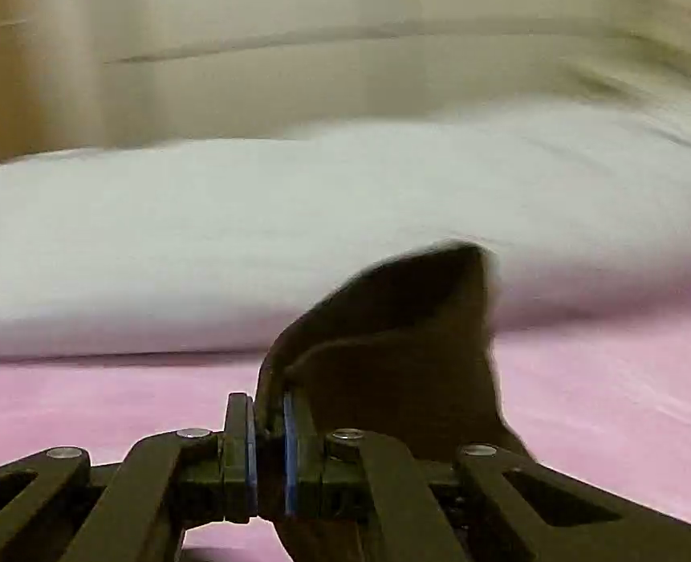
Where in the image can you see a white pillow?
(192, 233)

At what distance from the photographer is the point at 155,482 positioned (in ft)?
0.253

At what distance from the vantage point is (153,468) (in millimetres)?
81

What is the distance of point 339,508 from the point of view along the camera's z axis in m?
0.092

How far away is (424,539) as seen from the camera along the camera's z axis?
2.59 inches

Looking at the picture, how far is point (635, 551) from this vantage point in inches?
2.44

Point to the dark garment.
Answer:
[399,336]

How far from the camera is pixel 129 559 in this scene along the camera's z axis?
0.191 feet
